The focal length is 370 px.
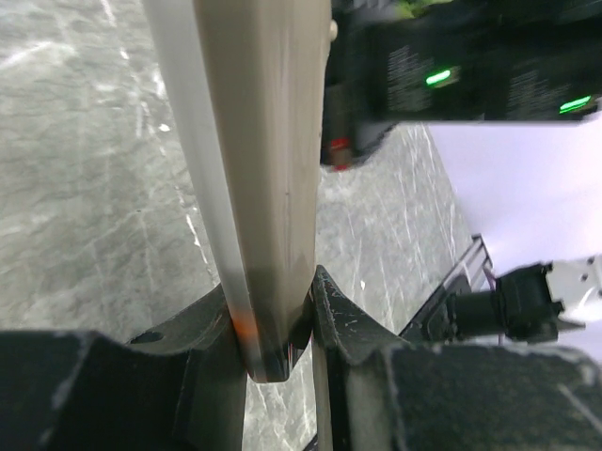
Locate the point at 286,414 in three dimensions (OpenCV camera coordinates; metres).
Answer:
(-0.010, 0.137, 0.267)

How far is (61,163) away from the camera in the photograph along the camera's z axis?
0.203 m

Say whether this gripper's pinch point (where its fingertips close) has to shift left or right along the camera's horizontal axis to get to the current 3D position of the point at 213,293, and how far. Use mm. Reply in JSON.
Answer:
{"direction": "left", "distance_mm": 19}

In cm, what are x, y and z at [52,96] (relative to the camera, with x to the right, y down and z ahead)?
(-14.2, -7.6, 20.9)

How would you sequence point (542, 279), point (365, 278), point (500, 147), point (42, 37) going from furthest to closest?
point (500, 147) → point (542, 279) → point (365, 278) → point (42, 37)

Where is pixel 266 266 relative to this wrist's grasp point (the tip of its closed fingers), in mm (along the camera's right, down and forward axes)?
(-1, -10, -77)

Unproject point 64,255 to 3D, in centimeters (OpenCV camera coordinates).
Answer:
(-12.3, 1.4, 19.1)

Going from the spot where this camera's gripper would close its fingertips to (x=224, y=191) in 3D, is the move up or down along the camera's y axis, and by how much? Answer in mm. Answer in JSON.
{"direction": "up", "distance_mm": 23}

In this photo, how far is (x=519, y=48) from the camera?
0.522ft

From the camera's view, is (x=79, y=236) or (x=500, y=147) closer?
(x=79, y=236)

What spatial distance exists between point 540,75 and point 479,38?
31 millimetres

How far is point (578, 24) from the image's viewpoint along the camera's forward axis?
0.484 ft

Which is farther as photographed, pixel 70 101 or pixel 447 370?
pixel 70 101

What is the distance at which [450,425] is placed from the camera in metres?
0.030

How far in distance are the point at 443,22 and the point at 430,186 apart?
48.1cm

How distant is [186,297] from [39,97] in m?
0.143

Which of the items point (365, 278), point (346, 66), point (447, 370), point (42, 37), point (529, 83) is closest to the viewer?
point (447, 370)

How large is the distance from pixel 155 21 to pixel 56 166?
199 millimetres

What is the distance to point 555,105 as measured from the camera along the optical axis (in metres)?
0.163

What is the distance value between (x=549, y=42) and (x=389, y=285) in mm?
312

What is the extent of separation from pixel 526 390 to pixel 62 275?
0.211 metres

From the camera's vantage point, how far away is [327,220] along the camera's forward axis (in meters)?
0.375

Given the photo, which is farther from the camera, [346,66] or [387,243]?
[387,243]

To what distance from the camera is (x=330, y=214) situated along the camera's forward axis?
382 mm

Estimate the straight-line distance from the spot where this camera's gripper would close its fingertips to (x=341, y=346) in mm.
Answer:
79

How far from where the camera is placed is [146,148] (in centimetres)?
24.4

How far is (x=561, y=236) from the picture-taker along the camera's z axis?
674 millimetres
